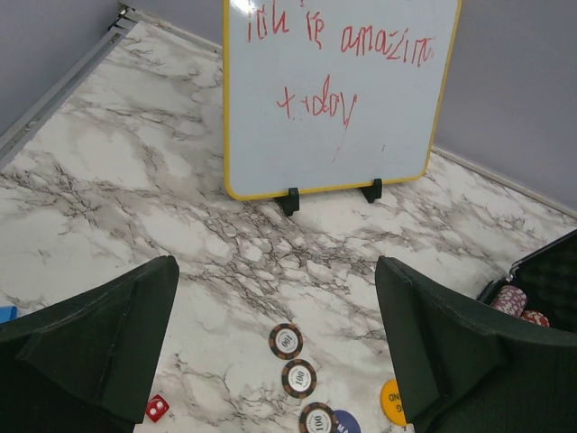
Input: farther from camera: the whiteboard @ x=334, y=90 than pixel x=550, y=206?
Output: no
